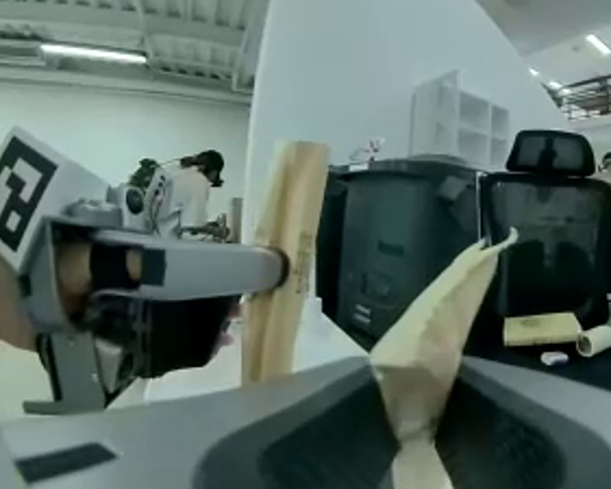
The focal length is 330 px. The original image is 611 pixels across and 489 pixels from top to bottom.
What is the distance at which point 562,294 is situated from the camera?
902 mm

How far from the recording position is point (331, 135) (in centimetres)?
219.0

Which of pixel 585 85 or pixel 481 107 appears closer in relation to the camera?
pixel 481 107

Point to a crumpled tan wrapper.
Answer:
(435,318)

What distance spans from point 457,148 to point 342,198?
107.0cm

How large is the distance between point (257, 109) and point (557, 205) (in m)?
1.243

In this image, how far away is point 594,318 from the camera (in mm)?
841

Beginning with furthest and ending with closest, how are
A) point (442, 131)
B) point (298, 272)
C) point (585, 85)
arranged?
1. point (585, 85)
2. point (442, 131)
3. point (298, 272)

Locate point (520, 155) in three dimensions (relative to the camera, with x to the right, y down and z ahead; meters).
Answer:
(0.778, -0.325, 0.993)

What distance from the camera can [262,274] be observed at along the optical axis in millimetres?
194

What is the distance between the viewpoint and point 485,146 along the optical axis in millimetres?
2380

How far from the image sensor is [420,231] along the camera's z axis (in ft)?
3.541

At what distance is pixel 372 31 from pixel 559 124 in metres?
2.685

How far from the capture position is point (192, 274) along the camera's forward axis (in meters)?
0.183

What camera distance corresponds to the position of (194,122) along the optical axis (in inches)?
168.04

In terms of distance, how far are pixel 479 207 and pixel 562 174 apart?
1.164 feet

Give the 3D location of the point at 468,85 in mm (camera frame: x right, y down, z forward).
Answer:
(1423, -1470, 2508)

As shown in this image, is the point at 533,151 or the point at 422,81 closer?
the point at 533,151
